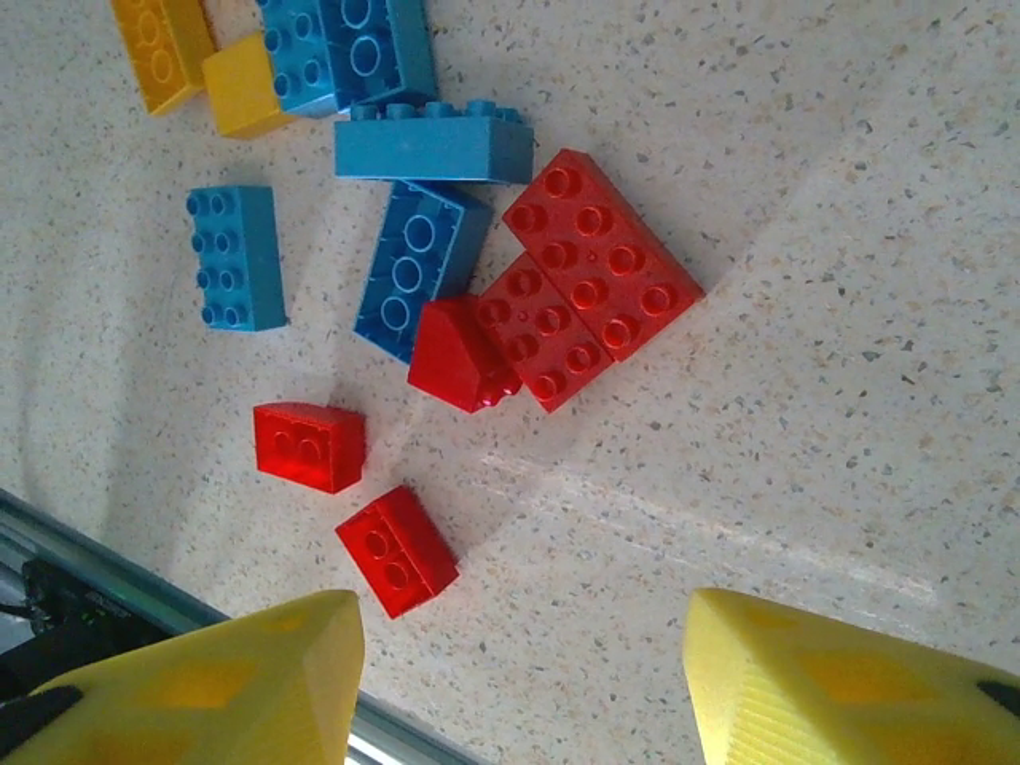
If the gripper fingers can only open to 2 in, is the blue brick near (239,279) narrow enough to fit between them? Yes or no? Yes
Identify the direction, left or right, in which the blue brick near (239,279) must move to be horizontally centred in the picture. right
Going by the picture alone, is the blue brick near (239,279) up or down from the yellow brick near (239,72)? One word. down
